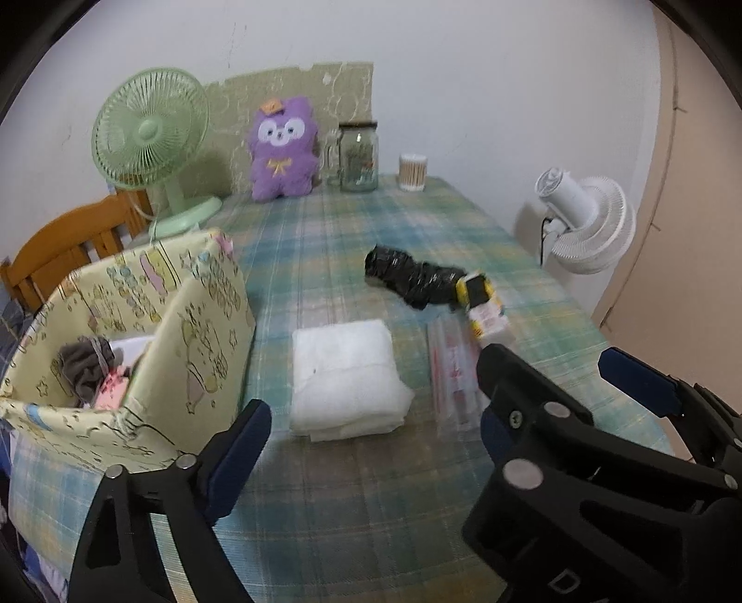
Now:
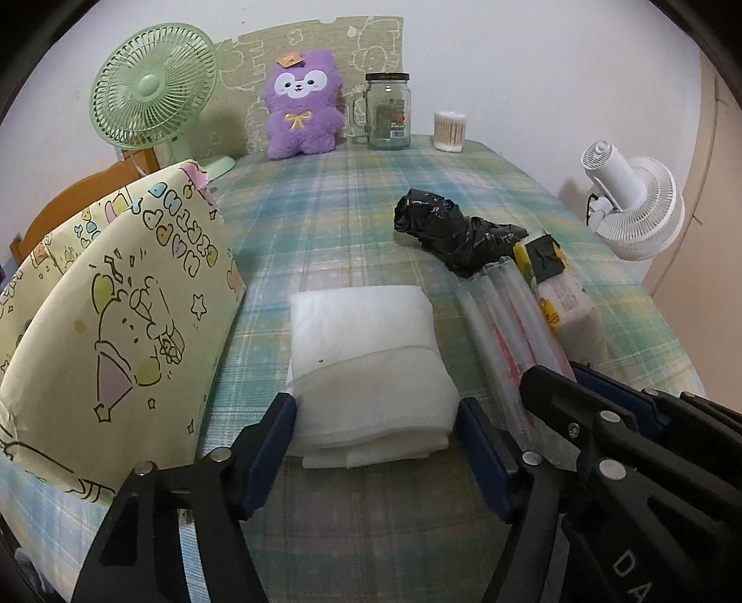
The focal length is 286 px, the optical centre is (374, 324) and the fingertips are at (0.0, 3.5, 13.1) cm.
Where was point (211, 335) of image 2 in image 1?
[240, 358]
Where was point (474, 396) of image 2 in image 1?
[423, 391]
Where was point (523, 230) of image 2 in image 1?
[463, 270]
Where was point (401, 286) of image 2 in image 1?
[369, 321]
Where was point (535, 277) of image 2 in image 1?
[469, 304]
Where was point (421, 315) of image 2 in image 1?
[383, 343]
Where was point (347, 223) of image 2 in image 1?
[328, 267]
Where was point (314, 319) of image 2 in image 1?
[310, 347]
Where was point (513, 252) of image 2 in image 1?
[455, 287]
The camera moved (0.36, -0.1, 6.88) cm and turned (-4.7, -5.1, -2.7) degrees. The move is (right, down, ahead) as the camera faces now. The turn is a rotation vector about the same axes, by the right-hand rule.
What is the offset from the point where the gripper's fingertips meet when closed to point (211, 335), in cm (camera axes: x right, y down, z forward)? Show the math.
In image 1: (240, 358)
Lens distortion: large, but it has little effect on this depth
Without the rotation = (240, 358) rotated by (4.7, 5.1, 2.7) degrees = (270, 328)
Parallax in x = 270 − 211 = 59 px
Pixels from centre = 270 − 374 = -104 px
Depth = (focal length × move right − pixels from centre × move ahead) / parallax = (286 × 0.36 − (-104) × 6.88) / 59 = (102.96 − (-715.52)) / 59 = 818.48 / 59 = 13.9 cm
Right of the camera ≈ -8.9 cm
Down from the camera ≈ 0.6 cm
Offset = (right, down, depth) − fingertips = (-8.9, 0.6, 13.9) − (0.0, 3.5, 13.1) = (-8.9, -2.9, 0.8) cm
Is that point where the fingertips would close? no
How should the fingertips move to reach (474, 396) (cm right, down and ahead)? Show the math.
In image 1: (423, 391)
Lens distortion: too large to triangulate
Depth by eye ≈ 12.8 cm
Right of the camera ≈ 4.8 cm
Down from the camera ≈ 3.4 cm
Offset = (right, down, depth) − fingertips = (4.8, 3.4, 12.8) − (0.0, 3.5, 13.1) = (4.8, -0.1, -0.3) cm
Is that point where the fingertips would close? maybe
